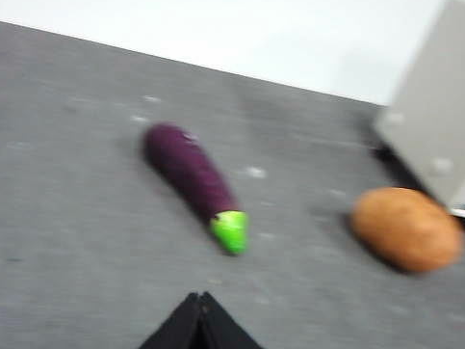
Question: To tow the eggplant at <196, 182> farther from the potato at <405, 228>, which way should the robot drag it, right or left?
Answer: Left

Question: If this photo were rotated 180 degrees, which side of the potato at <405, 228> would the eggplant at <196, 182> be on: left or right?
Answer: Right

